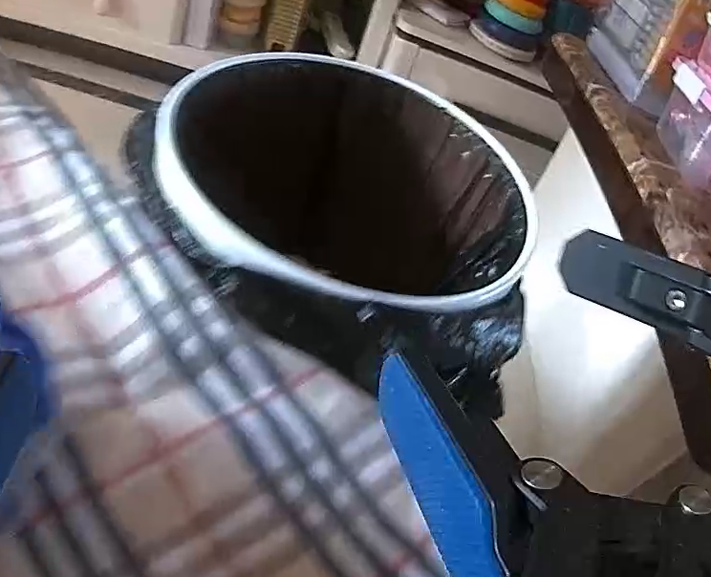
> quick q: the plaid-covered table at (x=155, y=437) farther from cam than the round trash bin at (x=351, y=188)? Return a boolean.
false
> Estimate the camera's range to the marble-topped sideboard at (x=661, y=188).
roughly 540mm
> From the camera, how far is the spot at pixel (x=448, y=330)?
roughly 234mm
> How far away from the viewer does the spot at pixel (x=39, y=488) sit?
roughly 157mm
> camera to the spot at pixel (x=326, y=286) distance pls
roughly 217mm
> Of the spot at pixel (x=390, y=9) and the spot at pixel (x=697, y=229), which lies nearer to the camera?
the spot at pixel (x=697, y=229)
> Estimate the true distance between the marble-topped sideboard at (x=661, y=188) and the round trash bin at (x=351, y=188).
roughly 349mm
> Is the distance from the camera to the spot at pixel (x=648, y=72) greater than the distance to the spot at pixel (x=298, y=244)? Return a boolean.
true
